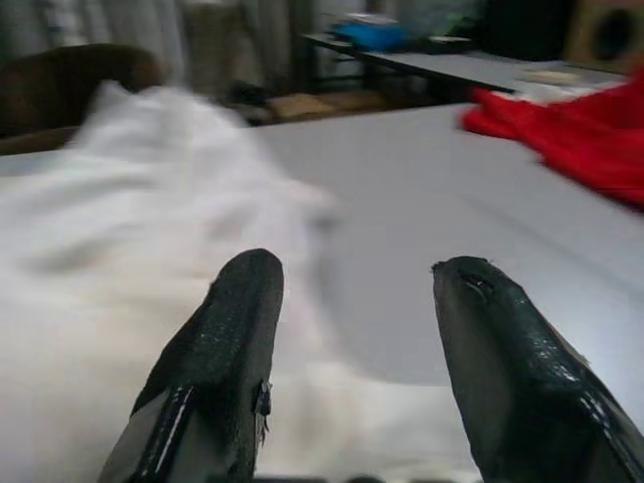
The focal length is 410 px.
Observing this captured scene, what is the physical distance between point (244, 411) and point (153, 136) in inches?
9.59

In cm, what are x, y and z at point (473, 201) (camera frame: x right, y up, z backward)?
(14.6, 4.0, -40.6)

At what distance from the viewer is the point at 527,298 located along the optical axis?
74 mm

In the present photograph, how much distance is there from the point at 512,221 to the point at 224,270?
1.120 ft

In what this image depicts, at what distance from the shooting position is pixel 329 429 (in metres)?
0.197

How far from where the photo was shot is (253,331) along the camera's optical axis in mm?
68

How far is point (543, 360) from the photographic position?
6.2cm

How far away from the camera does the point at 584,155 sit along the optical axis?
0.469 metres

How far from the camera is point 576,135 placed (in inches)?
20.65

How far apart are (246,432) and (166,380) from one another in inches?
0.71

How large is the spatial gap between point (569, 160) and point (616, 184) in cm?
6.9

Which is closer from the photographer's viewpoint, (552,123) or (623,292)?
(623,292)

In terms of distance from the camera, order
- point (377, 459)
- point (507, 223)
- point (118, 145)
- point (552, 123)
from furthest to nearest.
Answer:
point (552, 123) > point (507, 223) > point (118, 145) > point (377, 459)

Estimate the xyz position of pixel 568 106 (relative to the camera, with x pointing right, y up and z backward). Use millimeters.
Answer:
(346, 194, -585)

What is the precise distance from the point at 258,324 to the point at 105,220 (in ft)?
0.609

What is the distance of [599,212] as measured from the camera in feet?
1.240

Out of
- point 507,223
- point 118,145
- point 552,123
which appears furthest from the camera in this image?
point 552,123

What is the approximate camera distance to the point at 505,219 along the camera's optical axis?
1.220ft

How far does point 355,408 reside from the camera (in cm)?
20.7

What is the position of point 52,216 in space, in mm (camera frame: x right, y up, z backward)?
(-144, 13, -216)

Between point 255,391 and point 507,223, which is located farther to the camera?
point 507,223

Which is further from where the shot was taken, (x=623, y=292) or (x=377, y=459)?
(x=623, y=292)

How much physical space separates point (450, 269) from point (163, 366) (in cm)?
6.1
